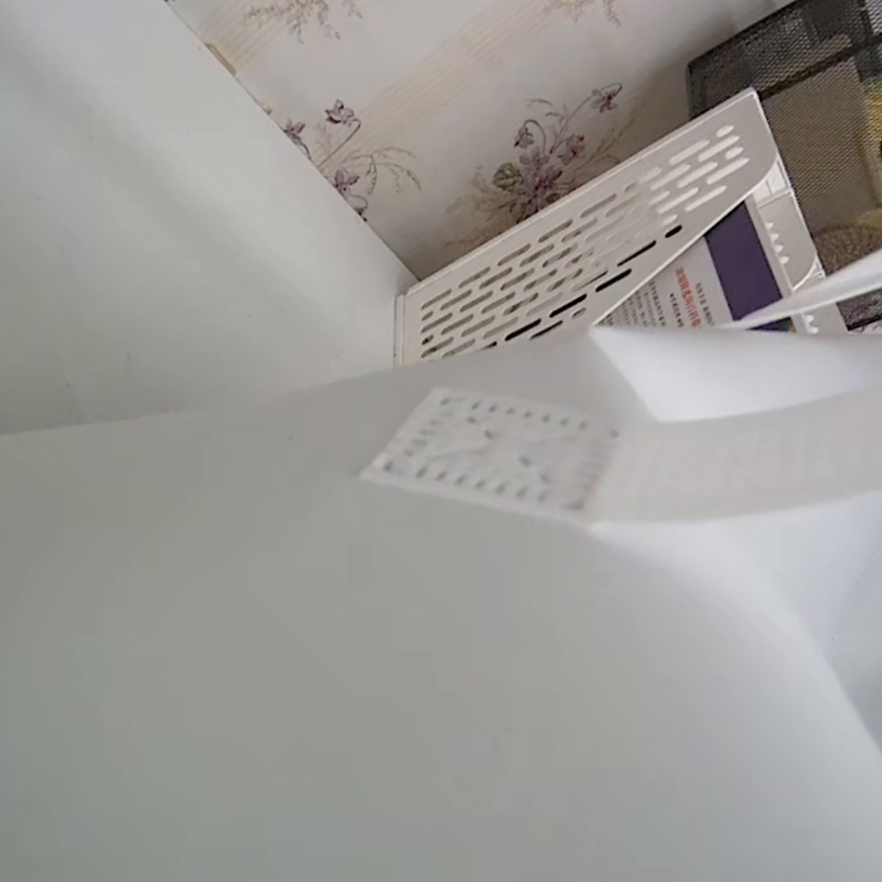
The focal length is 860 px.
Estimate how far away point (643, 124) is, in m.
0.680
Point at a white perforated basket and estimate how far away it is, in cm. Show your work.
Position in the image: (578, 257)
Endpoints: (397, 325), (789, 183)
Apparent size = √((789 − 397)² + (325 − 183)²) = 417 px
Real size ≈ 28.5 cm
Distance = focal length × real size ÷ apparent size = 860 × 28.5 ÷ 417 = 58.8 cm
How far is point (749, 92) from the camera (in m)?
0.535
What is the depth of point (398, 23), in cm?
58.8
